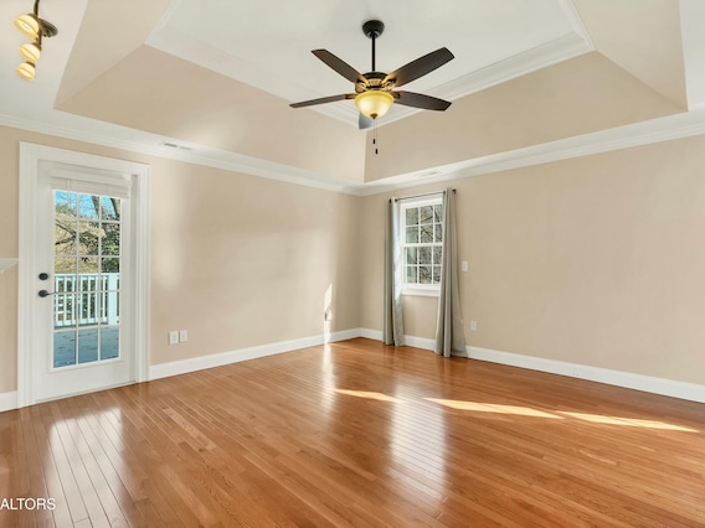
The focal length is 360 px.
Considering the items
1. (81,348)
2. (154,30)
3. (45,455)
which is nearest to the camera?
(45,455)

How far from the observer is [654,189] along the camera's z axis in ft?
12.2

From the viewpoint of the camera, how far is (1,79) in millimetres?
2486

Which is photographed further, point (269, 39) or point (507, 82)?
point (507, 82)

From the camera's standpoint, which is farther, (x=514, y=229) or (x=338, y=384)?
(x=514, y=229)

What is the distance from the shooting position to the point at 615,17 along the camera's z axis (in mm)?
2600

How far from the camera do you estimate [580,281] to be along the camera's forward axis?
13.6ft

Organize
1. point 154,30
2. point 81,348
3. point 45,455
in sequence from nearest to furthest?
point 45,455, point 154,30, point 81,348

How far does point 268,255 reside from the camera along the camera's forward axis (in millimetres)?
4999

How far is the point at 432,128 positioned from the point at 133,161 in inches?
137

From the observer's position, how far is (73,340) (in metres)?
3.47

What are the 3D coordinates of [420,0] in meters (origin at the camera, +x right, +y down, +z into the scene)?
(0.50, -1.96, 2.69)

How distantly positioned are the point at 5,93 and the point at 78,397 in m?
2.68

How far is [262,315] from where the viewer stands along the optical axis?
4.93m

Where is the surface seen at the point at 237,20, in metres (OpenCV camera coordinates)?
(-0.92, -1.95, 2.85)

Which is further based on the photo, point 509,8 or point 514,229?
point 514,229

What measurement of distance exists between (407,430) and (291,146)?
3453 mm

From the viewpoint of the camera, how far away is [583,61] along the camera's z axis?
10.9 ft

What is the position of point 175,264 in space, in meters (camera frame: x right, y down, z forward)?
(-2.04, 0.01, 4.10)

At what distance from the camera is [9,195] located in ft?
10.1

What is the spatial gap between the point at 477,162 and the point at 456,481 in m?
3.72

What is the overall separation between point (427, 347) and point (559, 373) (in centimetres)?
175

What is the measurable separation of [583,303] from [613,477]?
91.0 inches
